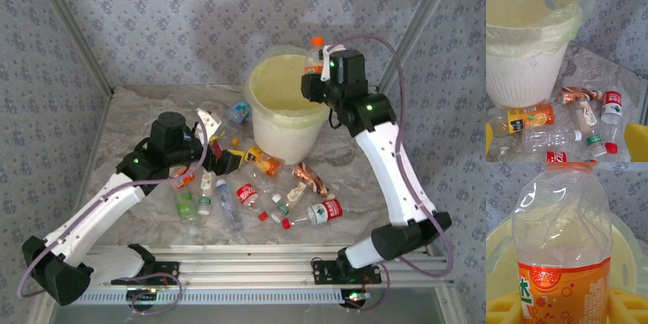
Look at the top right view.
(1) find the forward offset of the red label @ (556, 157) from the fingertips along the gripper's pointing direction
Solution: 12.7 cm
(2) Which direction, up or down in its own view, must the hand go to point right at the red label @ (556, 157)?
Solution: Down
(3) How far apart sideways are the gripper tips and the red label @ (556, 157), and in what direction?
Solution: Left by 0.2 cm
